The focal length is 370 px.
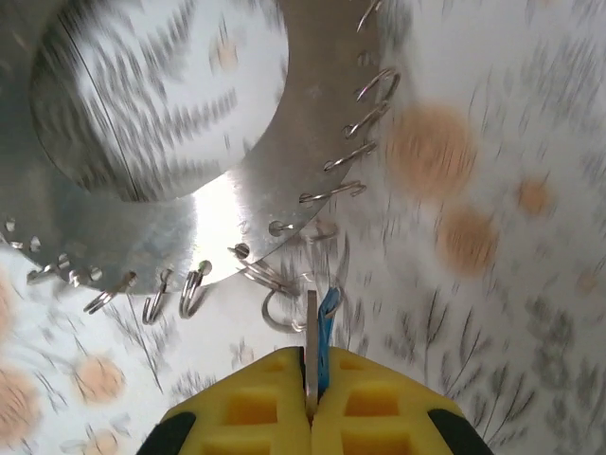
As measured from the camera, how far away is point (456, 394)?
0.17 metres

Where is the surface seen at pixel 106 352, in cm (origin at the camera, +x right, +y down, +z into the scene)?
(-7.8, 4.9, 14.3)

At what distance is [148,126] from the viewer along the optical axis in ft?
0.46

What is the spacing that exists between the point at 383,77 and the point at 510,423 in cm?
16.6

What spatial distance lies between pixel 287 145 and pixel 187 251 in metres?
0.05

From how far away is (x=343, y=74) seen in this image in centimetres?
14.5

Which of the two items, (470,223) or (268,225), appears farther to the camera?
(470,223)

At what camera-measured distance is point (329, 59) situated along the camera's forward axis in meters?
0.14

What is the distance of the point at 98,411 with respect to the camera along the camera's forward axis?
14.4cm

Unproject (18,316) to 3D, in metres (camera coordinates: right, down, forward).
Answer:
(-0.109, 0.034, 0.138)

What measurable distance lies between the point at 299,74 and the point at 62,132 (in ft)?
0.30

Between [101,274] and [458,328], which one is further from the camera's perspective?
[458,328]

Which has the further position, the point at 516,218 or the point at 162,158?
the point at 516,218

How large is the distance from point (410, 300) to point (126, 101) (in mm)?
139

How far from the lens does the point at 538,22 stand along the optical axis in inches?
6.32

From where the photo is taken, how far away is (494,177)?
16.2 centimetres

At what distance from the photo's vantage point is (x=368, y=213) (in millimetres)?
155

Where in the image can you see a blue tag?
(328, 308)
